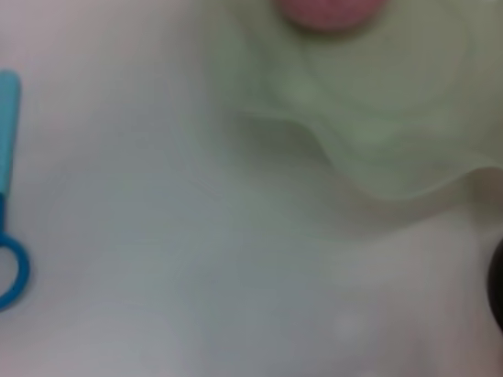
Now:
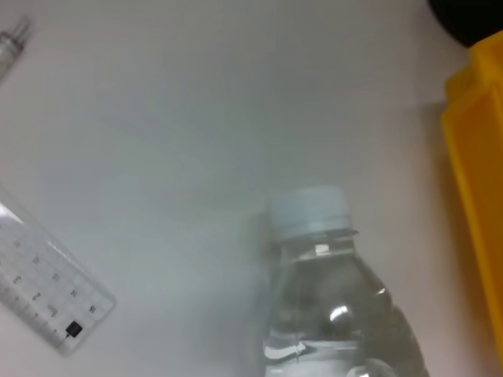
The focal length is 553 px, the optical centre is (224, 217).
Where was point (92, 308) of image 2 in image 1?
out of view
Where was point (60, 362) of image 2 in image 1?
out of view
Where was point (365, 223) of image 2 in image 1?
out of view
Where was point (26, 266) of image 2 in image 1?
out of view
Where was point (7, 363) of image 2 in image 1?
out of view
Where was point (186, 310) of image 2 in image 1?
out of view
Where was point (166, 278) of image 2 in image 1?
out of view
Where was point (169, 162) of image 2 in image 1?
out of view
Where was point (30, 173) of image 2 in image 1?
out of view
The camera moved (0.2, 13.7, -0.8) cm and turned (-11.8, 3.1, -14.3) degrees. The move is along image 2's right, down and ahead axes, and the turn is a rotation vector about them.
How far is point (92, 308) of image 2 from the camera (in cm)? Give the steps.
In image 1: out of view, so can't triangulate
Depth by eye ≈ 22.9 cm
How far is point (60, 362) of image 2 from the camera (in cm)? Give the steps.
In image 1: out of view, so can't triangulate
Depth by eye ≈ 22.3 cm
